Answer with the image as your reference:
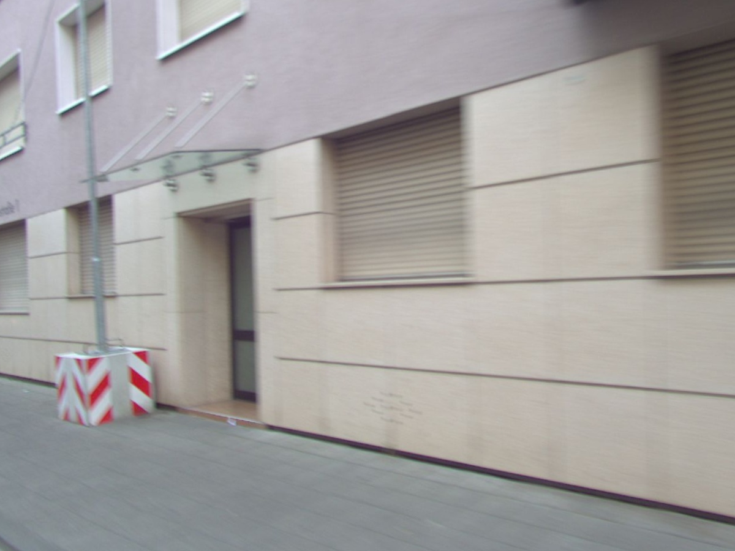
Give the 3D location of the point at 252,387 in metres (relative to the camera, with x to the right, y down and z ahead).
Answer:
(-1.48, 1.41, 7.88)

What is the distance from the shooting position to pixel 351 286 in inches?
209

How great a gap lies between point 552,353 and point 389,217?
1.95 m

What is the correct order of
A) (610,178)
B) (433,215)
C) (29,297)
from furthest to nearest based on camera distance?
(29,297) → (433,215) → (610,178)

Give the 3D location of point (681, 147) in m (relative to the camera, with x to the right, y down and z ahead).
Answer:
(1.94, -0.77, 3.74)

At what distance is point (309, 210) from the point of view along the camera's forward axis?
5.69m

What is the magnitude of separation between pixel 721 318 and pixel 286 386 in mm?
5910

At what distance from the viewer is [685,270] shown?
346 cm

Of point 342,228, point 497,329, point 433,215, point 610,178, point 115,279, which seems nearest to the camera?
point 610,178

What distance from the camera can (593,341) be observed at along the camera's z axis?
385cm

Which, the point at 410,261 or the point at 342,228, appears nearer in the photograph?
the point at 410,261

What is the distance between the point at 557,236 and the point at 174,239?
4838 millimetres

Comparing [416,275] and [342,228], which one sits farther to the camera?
[342,228]

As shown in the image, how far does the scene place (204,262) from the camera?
7464mm

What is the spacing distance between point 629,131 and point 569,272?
910 mm

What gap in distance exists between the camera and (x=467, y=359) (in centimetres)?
451

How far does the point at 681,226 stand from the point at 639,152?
20.6 inches

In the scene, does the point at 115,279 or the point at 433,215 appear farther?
the point at 115,279

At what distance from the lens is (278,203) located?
19.5ft

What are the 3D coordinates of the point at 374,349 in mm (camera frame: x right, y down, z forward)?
(63, 604, 5131)

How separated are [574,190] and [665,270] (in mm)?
754

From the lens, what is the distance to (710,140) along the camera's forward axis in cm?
364

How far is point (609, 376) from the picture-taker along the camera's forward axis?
376cm
